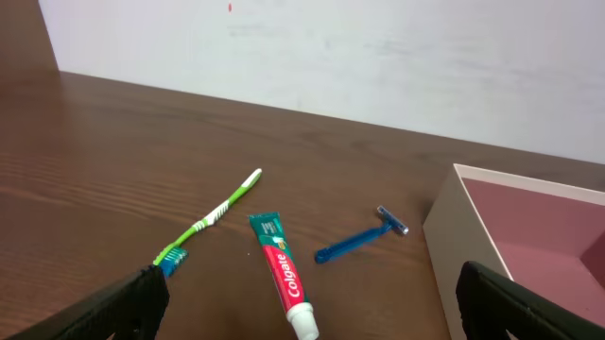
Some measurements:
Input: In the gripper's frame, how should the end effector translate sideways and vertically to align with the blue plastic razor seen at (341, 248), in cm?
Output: right by 3.8 centimetres, down by 13.9 centimetres
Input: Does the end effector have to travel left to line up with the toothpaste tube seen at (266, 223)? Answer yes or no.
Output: yes
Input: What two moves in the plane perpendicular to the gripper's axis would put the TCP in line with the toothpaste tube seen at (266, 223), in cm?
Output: left by 4.1 centimetres, down by 12.0 centimetres
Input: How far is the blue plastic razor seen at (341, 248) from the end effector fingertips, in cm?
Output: 22.9 centimetres
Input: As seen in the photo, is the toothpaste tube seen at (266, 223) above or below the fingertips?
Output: above
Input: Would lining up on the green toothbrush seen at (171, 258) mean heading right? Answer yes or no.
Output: no
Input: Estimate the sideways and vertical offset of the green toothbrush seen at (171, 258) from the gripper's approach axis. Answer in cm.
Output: left by 12.0 centimetres, down by 11.9 centimetres
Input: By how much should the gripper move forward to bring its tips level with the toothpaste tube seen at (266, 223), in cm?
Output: 19.6 centimetres
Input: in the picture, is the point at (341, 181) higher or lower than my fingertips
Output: higher
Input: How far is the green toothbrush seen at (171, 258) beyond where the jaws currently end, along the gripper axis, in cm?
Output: 14.1 centimetres
